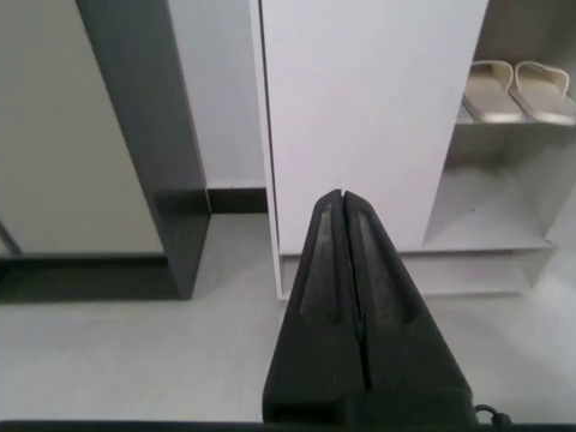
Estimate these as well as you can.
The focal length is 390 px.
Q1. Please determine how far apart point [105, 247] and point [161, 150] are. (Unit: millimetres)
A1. approx. 195 millimetres

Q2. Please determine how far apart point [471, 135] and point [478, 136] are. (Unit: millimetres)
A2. approx. 17 millimetres

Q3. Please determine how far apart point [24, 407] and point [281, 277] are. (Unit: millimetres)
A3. approx. 474 millimetres

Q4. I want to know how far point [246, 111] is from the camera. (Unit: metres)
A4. approx. 0.808 metres

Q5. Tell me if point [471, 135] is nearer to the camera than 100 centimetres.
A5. yes

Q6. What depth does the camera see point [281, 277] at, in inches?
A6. approx. 30.7 inches

